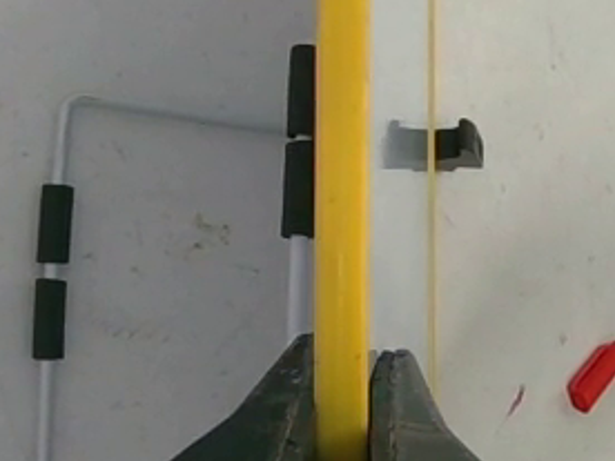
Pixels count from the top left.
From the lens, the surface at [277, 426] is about 106 millimeters away.
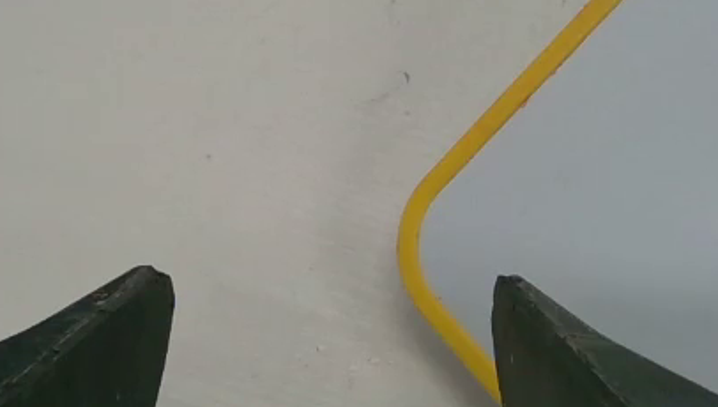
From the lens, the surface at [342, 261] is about 234 millimeters away.
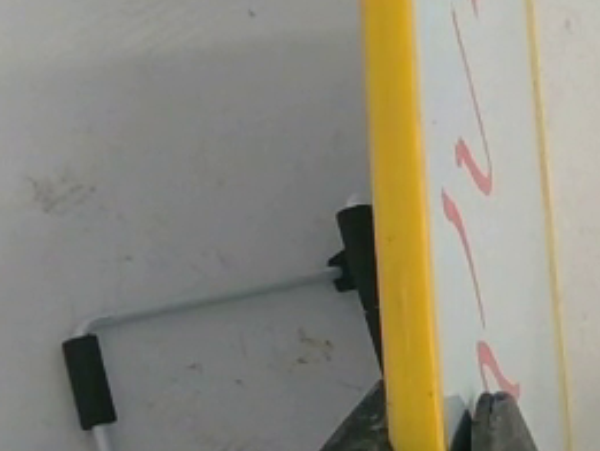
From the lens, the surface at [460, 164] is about 145 millimeters away.
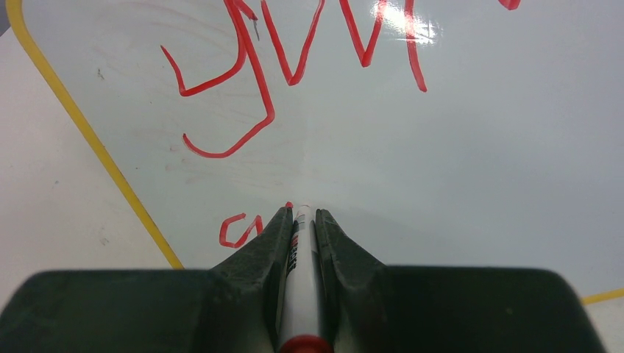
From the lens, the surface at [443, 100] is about 154 millimeters away.
